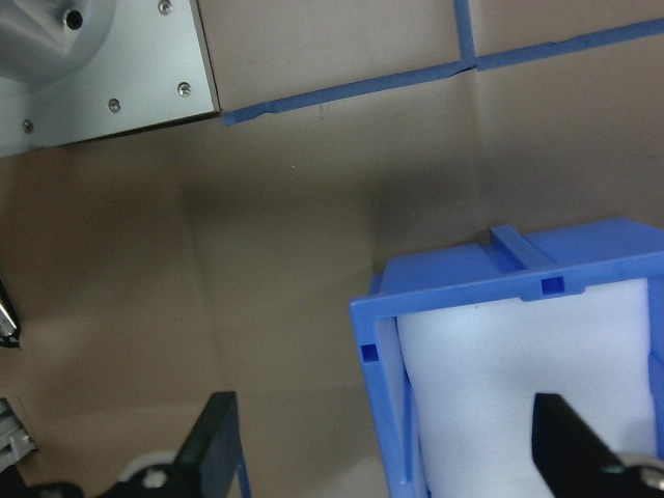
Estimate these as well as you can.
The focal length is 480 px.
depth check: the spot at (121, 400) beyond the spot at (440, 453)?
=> Yes.
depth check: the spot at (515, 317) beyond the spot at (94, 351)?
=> No.
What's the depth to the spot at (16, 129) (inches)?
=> 16 inches.
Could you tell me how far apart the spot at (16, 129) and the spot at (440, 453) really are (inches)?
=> 17 inches.
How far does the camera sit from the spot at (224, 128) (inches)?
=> 15 inches.
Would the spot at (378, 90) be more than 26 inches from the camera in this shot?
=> No.
